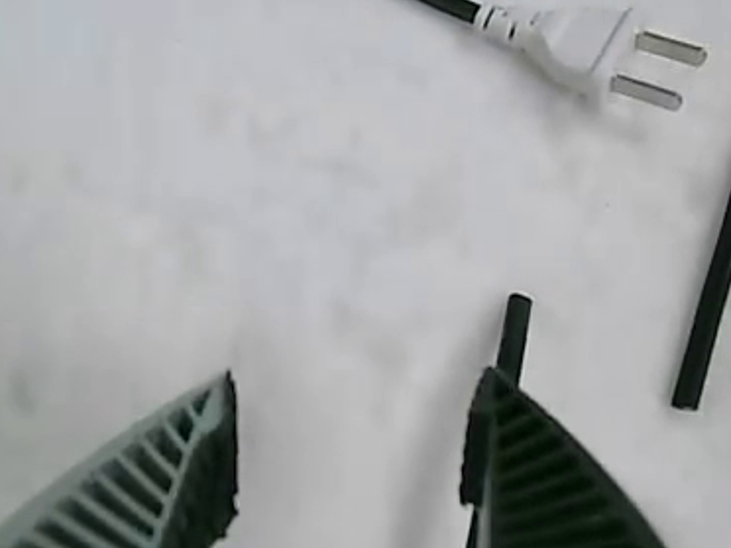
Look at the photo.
What's the depth of the spot at pixel 462,130 in this frame, in meters?
about 0.221 metres
Relative to the camera, is the spot at pixel 213,14 nearer than the loose two-prong plug @ 580,46?
no
How far does the camera sit from the spot at pixel 500,444, in meters?
about 0.118 metres
Pick the farther one: the spot at pixel 197,466 or the spot at pixel 507,156.
the spot at pixel 507,156
Give the 3D distance separating the spot at pixel 197,466 and the loose two-prong plug @ 580,46. (in meters)
about 0.149 metres
What's the distance from my viewpoint to the spot at pixel 319,374, in meters?
about 0.203 metres
I'd like to know the distance between the spot at pixel 319,374 and the spot at pixel 393,230. (in meters)
about 0.039 metres
How far is the spot at pixel 500,444 away from the spot at pixel 507,156, in meters?
about 0.112 metres
